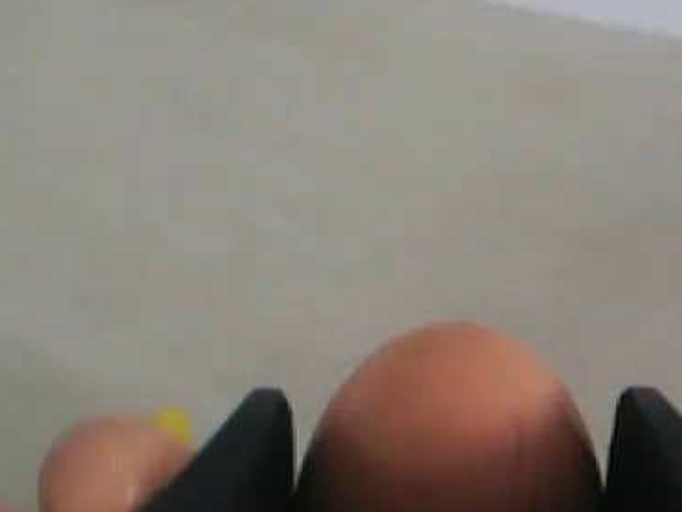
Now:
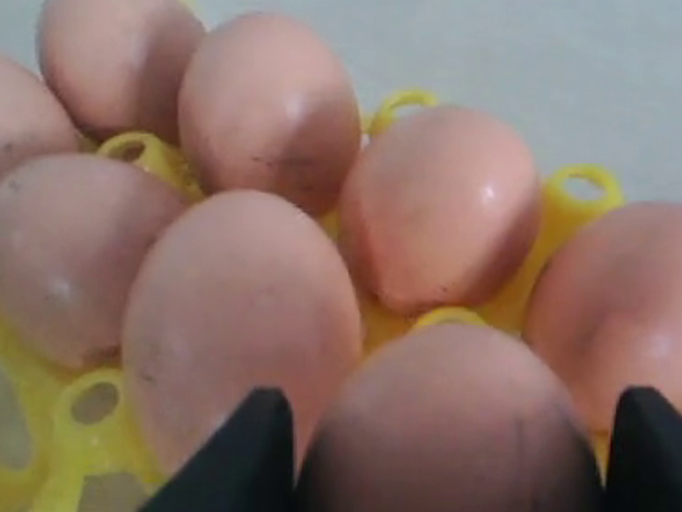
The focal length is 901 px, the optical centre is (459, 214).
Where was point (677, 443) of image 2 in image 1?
on the gripper
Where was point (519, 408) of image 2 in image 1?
moved
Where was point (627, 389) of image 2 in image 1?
on the gripper
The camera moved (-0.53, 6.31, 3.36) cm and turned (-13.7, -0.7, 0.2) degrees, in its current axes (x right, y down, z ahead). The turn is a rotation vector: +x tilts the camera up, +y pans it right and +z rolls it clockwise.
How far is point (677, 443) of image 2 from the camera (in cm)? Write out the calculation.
Same point in image 1: it moves with the camera, so can't triangulate
Depth by eye ≈ 10.0 cm
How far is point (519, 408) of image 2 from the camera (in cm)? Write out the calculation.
Same point in image 1: it moved, so can't triangulate
Depth by eye ≈ 10.4 cm
